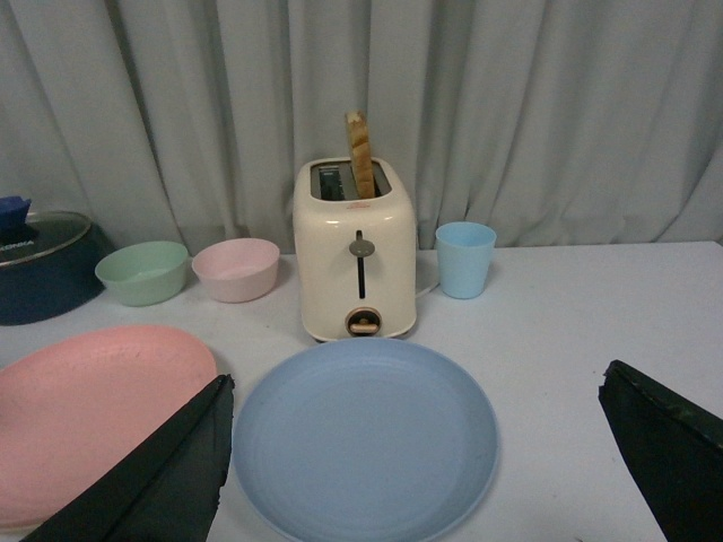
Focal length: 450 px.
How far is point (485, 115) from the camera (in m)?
0.587
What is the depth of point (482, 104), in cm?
57.8
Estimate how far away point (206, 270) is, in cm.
62.5
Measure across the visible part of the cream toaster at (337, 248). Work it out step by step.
Physical span ≈ 12.5 cm
Edges: (296, 252), (415, 243)
Span in pixels = √((415 − 296)² + (252 − 243)²) = 119 px
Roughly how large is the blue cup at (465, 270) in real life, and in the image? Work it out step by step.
Physical span ≈ 10.9 cm
Edges: (465, 221), (465, 298)
Span in pixels = 298 − 221 = 77 px
